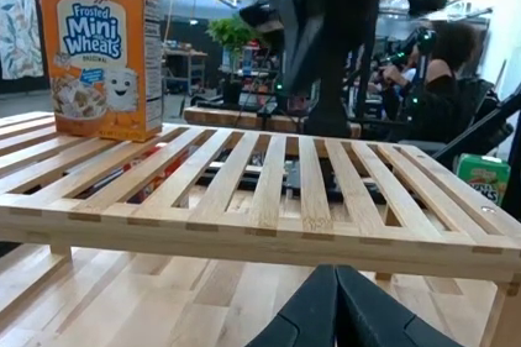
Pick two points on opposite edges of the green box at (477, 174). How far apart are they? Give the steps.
Actual size ≈ 8.3 cm
Edges: (457, 167), (506, 184)
Size in the image = √((506 - 457)² + (184 - 167)²) = 52 px
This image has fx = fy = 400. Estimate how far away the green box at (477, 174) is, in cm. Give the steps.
Depth = focal length × actual size / size in the image = 400 × 8.3 / 52 = 63.8 cm
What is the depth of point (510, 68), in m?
3.650
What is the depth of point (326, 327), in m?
0.069
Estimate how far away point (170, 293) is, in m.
0.426
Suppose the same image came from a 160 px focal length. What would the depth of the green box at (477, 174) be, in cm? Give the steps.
Depth = focal length × actual size / size in the image = 160 × 8.3 / 52 = 25.5 cm
